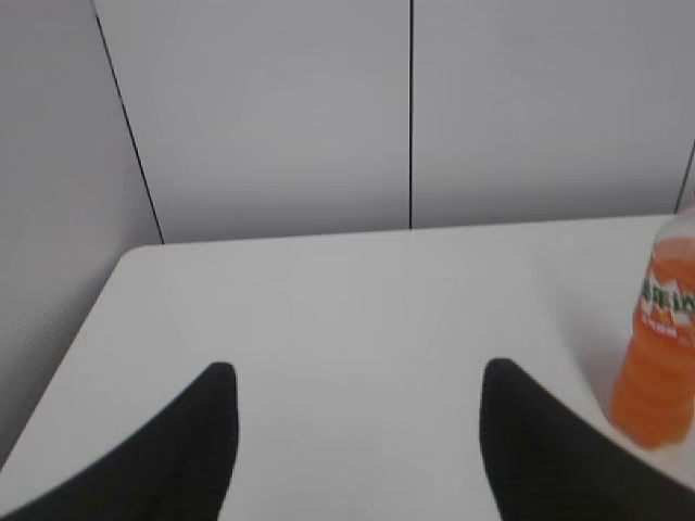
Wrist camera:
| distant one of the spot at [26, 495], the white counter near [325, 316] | The white counter near [325, 316] |
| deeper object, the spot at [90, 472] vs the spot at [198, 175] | The spot at [198, 175] |
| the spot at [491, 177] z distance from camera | 787 millimeters |
